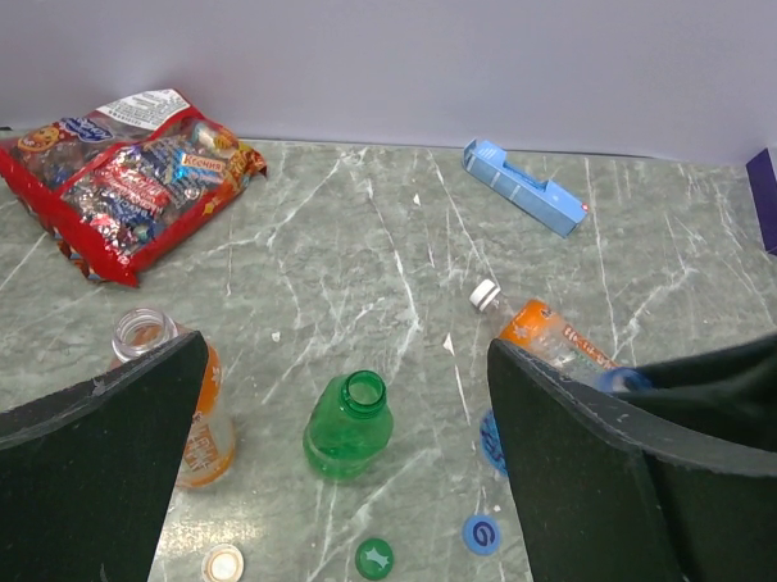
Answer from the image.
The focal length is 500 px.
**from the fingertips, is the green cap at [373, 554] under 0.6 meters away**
yes

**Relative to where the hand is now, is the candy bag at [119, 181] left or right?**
Going by the photo, left.

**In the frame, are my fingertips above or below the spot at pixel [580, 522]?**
The fingertips appear above the spot at pixel [580, 522] in the frame.

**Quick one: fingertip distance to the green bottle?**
Looks like 0.198 meters.

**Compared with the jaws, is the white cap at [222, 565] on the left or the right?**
Going by the photo, left.

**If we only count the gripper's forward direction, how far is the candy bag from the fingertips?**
It's 0.307 meters.

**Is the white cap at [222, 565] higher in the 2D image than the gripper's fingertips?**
No.

